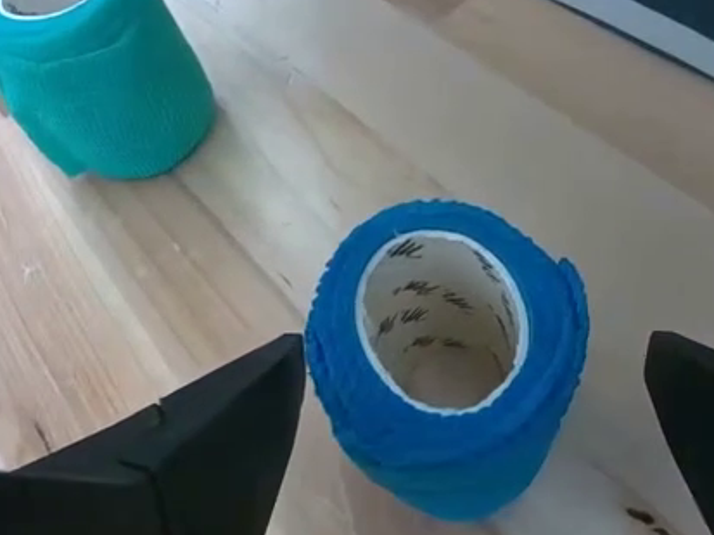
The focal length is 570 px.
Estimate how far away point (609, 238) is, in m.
0.151
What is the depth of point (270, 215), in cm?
16.8
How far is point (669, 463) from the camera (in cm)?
12.2
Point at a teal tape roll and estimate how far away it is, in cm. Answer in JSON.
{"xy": [85, 61], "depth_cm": 14.3}
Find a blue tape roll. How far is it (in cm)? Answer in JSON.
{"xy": [448, 355], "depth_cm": 13.9}
